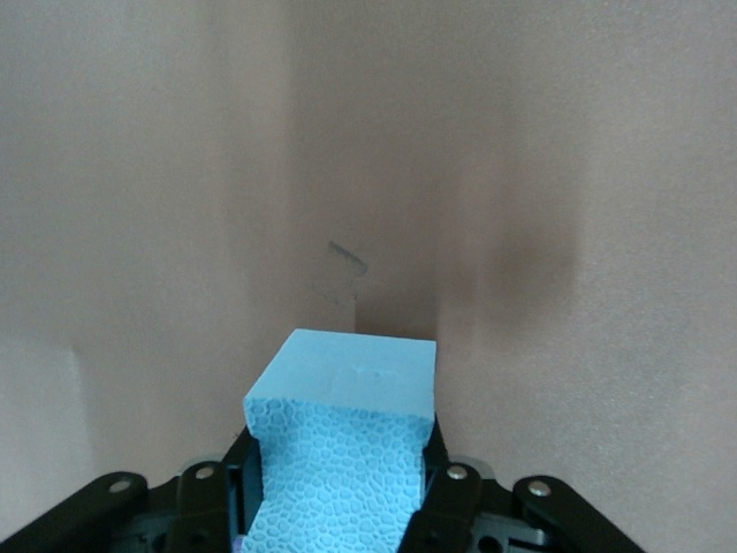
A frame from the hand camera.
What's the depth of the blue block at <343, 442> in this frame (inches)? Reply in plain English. Measured from the camera, the blue block at <343, 442> is 5.3 in away.
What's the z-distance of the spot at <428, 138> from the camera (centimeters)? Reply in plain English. The camera sees the spot at <428, 138> at a depth of 16.9 cm.
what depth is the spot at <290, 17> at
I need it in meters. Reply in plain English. Seen from the camera, the spot at <290, 17> lies at a depth of 0.176 m.
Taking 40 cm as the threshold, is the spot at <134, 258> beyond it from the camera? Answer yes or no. No
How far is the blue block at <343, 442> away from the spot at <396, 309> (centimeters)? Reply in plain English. The blue block at <343, 442> and the spot at <396, 309> sit about 6.9 cm from each other.
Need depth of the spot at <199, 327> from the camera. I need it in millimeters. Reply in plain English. The range from the camera to the spot at <199, 327> is 227 mm.
